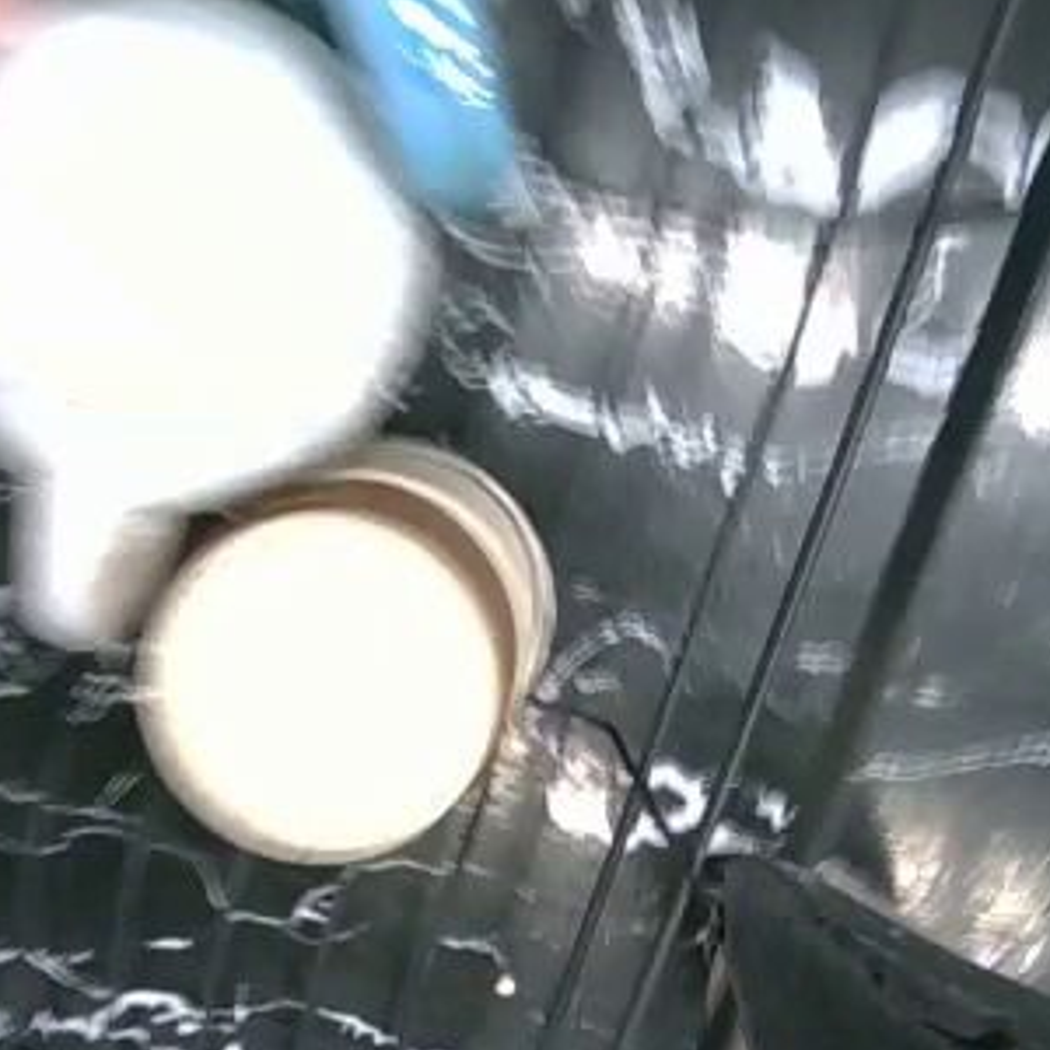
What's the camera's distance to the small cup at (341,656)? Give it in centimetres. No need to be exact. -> Depth: 25 centimetres.
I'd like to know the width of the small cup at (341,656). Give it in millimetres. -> Approximately 65 millimetres.
